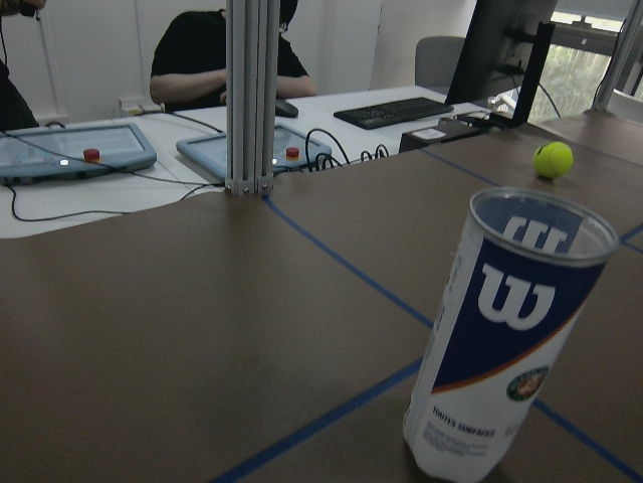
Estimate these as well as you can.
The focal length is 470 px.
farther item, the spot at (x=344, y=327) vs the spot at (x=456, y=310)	the spot at (x=344, y=327)
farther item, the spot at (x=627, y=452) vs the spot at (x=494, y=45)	the spot at (x=494, y=45)
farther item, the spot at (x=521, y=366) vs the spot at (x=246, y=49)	the spot at (x=246, y=49)
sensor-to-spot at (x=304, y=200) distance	74.4 cm
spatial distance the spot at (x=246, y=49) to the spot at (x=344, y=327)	35.7 cm
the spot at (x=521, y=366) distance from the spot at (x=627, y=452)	21.5 cm
